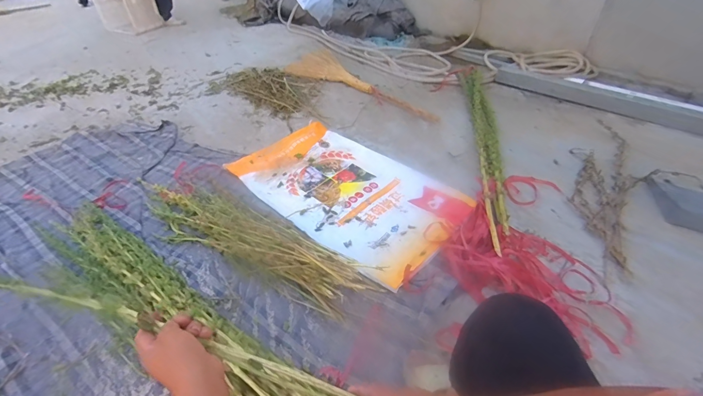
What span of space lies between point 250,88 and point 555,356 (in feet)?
6.580

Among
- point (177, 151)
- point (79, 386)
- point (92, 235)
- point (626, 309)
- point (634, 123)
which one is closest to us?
point (79, 386)

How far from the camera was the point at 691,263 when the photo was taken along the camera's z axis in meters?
1.047

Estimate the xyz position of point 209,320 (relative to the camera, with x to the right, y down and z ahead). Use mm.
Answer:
(-348, 298, 804)

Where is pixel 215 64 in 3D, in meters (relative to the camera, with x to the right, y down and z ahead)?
(-0.984, -0.970, 2.385)

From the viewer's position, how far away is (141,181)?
1.324m

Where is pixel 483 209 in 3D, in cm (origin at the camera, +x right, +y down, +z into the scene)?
(45.4, 4.1, 113.0)

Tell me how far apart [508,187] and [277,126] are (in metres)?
1.144

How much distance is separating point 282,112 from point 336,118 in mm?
298

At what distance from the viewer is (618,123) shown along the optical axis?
1.761 metres

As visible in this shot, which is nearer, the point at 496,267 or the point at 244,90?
the point at 496,267

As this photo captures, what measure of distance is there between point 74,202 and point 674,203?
228.4cm

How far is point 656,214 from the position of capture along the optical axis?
1.202m

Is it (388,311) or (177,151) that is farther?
(177,151)

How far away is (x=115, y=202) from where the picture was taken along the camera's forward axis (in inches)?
50.16

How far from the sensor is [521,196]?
126.9 cm

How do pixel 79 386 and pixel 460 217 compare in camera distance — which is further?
pixel 460 217

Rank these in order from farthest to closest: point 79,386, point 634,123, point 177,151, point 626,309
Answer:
point 634,123 → point 177,151 → point 626,309 → point 79,386

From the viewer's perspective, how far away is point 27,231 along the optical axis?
1158 mm

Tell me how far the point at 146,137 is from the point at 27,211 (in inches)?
22.36

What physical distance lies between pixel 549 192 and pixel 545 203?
78mm

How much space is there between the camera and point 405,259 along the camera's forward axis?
1.039 meters

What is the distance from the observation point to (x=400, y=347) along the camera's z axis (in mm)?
845
